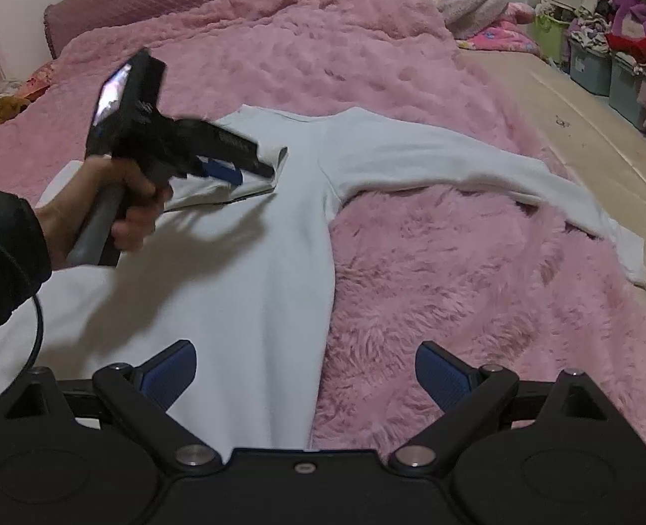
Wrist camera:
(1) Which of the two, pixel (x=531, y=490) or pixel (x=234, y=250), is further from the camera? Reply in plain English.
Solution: Of pixel (x=531, y=490) and pixel (x=234, y=250), the one farther from the camera is pixel (x=234, y=250).
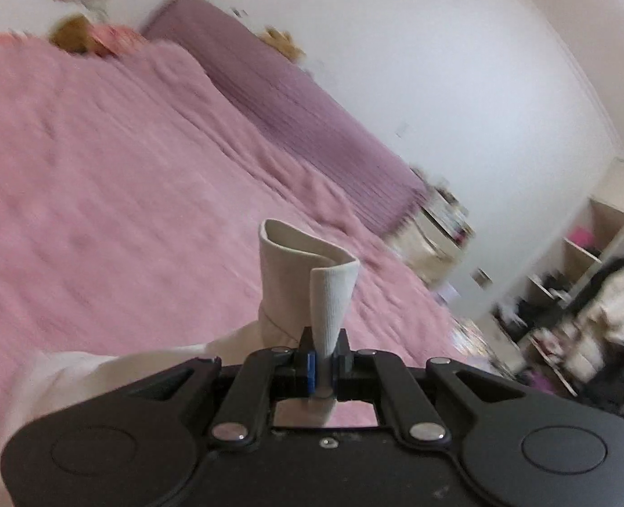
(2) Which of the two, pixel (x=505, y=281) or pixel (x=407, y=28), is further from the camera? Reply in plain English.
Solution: Of pixel (x=505, y=281) and pixel (x=407, y=28), the one farther from the camera is pixel (x=505, y=281).
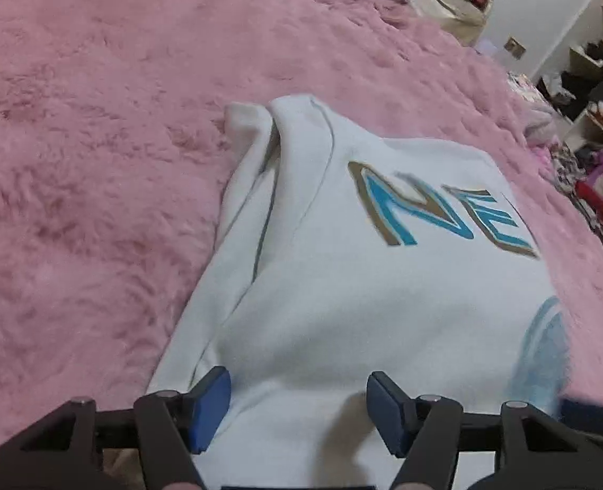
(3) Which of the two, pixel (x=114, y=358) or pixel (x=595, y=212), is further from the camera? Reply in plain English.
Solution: Of pixel (x=114, y=358) and pixel (x=595, y=212), the one farther from the camera is pixel (x=595, y=212).
